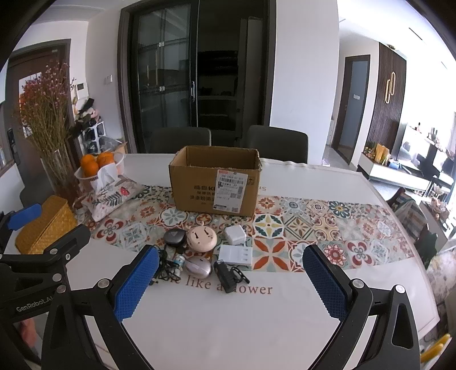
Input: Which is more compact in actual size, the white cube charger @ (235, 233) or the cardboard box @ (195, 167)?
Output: The white cube charger
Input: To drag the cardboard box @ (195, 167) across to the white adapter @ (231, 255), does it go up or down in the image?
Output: Down
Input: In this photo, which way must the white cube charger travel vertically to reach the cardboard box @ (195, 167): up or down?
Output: Up
